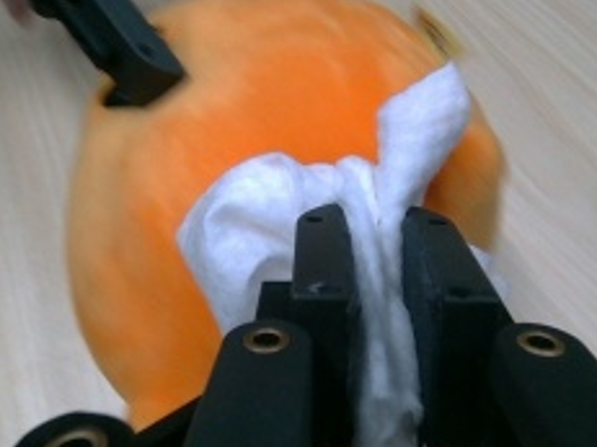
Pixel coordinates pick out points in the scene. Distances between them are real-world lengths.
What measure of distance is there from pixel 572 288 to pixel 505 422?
0.155m

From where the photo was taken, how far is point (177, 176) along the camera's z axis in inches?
4.51

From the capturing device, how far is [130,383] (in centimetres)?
11.6

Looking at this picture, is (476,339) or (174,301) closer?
(476,339)

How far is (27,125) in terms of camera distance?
0.867ft

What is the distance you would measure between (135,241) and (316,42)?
65mm

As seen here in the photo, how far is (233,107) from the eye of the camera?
126 millimetres

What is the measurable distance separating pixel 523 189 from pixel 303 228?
0.542 ft

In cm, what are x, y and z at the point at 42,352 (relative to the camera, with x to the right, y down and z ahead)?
(-9.0, 4.5, 20.1)

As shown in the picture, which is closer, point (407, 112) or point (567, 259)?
point (407, 112)

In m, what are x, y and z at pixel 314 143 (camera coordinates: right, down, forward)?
(0.003, -0.017, 0.116)

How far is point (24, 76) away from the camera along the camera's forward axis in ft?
0.931

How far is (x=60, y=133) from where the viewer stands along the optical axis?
0.260 meters

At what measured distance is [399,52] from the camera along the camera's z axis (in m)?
0.136

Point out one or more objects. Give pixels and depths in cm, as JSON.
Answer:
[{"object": "crumpled white wipe", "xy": [285, 210], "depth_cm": 9.3}]

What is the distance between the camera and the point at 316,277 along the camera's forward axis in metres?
0.075

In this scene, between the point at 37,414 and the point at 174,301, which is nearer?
the point at 174,301
